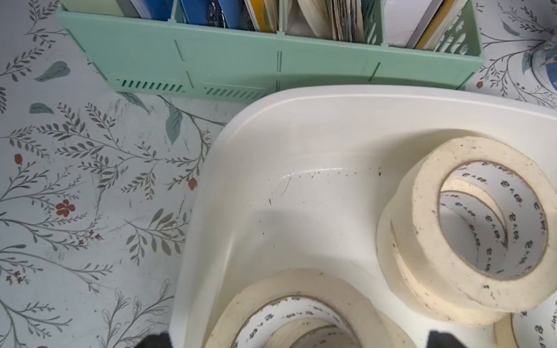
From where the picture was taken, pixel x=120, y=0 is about 9.0 in away.
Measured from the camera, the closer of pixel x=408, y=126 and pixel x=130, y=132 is pixel x=408, y=126.
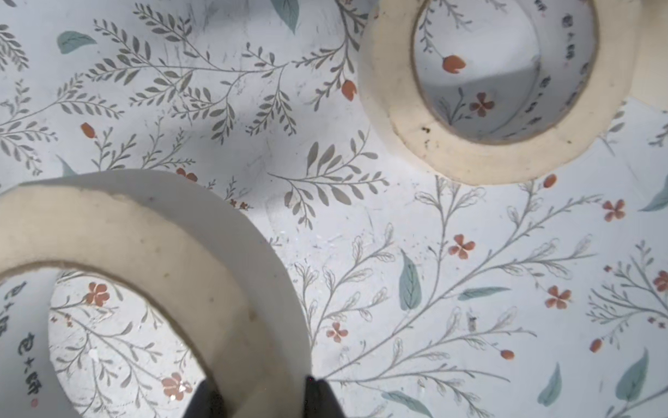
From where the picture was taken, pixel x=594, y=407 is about 10.3 in away.
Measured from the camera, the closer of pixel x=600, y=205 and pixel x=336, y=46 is pixel x=336, y=46.
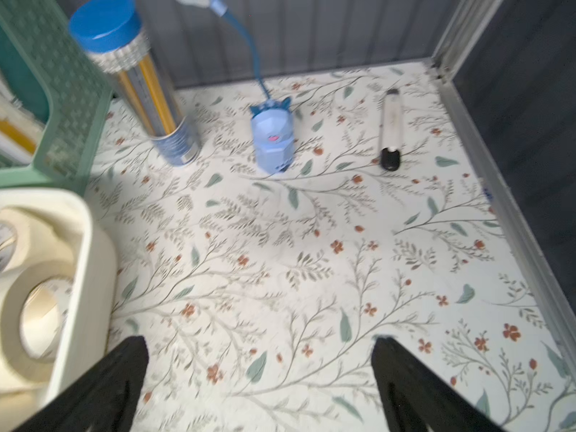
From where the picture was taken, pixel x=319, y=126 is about 16.7 in away.
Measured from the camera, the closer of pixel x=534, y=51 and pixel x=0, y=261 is pixel x=0, y=261.
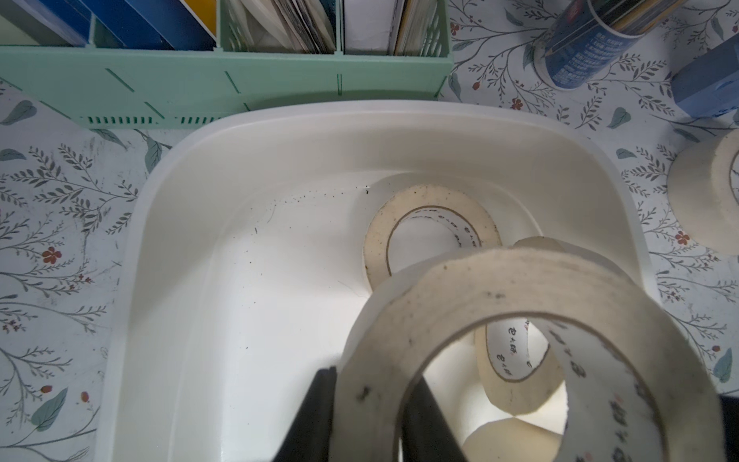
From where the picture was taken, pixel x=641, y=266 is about 7.0 in away.
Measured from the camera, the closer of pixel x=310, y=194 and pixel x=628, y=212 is pixel x=628, y=212.
